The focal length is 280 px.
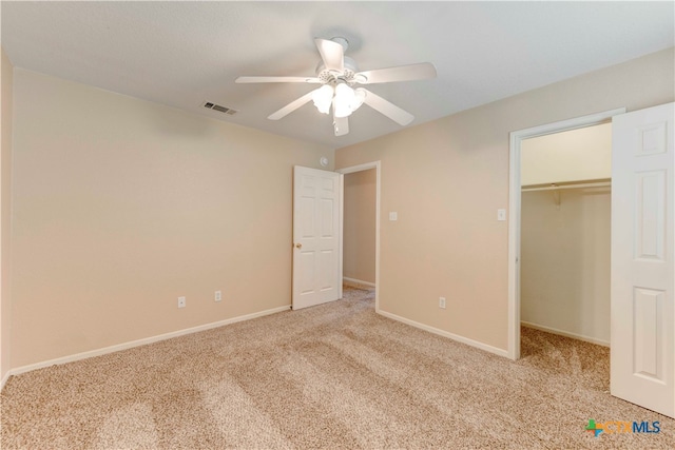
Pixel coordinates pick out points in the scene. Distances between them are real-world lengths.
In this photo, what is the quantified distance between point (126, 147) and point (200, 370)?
2.12 meters

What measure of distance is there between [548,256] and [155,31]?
4.04 m

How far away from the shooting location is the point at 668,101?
186cm

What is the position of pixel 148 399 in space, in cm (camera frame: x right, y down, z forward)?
(-127, 117, 188)

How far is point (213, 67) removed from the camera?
2.14 m

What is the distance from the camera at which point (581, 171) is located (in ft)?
9.49

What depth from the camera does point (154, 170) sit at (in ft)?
9.11

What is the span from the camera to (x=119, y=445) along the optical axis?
4.91 ft

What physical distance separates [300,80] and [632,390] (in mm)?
3001

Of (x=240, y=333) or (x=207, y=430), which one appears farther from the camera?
(x=240, y=333)

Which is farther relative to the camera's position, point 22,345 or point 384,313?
point 384,313

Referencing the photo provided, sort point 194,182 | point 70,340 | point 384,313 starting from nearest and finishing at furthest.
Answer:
point 70,340 → point 194,182 → point 384,313

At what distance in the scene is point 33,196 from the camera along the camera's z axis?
2.21 m

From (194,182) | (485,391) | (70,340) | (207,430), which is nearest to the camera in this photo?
(207,430)

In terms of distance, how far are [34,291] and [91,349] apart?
66cm

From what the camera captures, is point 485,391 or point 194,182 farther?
point 194,182

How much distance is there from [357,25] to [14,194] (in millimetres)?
2791

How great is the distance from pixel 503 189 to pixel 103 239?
366 cm

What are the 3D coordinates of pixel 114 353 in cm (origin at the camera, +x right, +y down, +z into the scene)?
(-201, 116, 253)

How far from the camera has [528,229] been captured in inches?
128

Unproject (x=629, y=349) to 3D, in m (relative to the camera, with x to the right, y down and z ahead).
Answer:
(1.98, 0.84, 1.90)

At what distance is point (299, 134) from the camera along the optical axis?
3664mm

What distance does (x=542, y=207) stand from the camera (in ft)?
10.4
